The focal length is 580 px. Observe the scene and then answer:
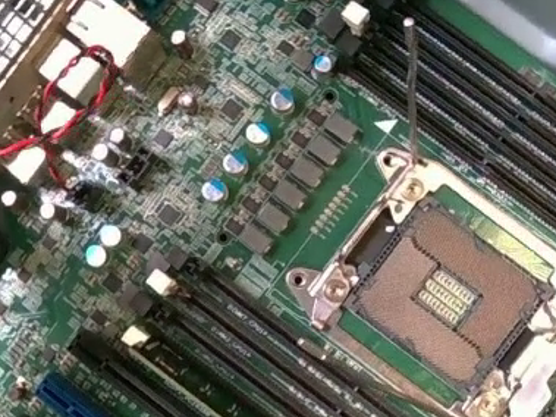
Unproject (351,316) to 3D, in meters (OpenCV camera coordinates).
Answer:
(0.027, 0.041, 0.215)

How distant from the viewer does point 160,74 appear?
0.736 ft

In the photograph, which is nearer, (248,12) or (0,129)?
(0,129)

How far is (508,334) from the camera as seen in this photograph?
21.2 cm

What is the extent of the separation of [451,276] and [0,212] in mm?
173

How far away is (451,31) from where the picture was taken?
220mm

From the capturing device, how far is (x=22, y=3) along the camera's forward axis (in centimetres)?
17.4

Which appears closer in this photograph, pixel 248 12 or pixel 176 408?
pixel 176 408

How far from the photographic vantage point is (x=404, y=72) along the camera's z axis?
0.712ft

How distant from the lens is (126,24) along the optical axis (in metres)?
0.20

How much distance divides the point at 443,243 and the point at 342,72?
0.07 meters

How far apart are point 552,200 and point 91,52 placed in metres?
0.17

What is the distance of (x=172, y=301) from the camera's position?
0.21 metres

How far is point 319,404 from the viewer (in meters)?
0.21

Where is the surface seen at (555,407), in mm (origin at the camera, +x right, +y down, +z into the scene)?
(104, 74, 212)

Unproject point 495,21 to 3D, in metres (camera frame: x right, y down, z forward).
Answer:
(0.081, -0.069, 0.223)

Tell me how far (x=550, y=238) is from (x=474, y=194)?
0.03 meters

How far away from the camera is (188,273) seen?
8.41 inches

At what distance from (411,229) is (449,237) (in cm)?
1.4

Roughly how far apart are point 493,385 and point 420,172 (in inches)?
3.29
